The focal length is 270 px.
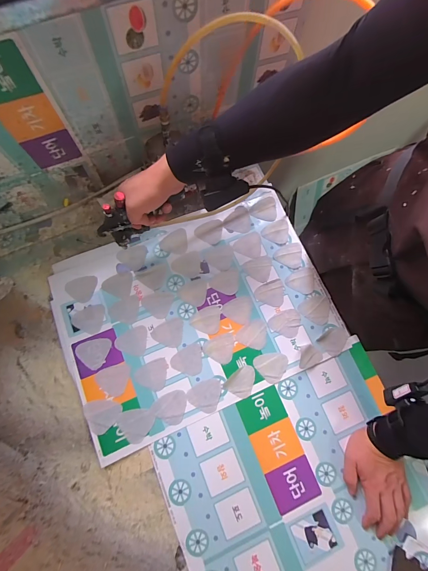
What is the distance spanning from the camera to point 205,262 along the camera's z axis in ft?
1.93

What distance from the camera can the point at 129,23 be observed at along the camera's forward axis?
385 millimetres

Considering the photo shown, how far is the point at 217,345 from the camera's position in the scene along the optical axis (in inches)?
21.59

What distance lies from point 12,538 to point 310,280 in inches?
24.79

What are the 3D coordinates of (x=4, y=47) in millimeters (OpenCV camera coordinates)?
(-271, -308, 352)

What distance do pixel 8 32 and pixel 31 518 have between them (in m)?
0.66

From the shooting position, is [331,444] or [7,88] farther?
[331,444]

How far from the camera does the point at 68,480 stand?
0.48m

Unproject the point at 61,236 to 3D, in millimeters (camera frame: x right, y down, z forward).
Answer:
(-335, -108, 598)

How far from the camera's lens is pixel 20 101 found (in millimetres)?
412

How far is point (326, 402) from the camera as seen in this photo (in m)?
0.54

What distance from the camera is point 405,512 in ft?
1.69

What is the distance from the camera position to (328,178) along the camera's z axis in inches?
43.62

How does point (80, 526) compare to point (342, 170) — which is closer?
point (80, 526)

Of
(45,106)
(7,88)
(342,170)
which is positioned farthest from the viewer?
(342,170)

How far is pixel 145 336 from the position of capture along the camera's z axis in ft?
1.80

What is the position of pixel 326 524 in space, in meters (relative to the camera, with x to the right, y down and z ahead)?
(0.207, 0.439, 0.501)

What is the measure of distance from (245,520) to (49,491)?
0.34m

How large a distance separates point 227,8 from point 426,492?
0.92 metres

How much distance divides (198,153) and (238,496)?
58.3cm

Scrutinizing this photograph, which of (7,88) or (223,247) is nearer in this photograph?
(7,88)

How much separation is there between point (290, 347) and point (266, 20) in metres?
0.52

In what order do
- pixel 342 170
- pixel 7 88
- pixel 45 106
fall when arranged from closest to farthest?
pixel 7 88
pixel 45 106
pixel 342 170
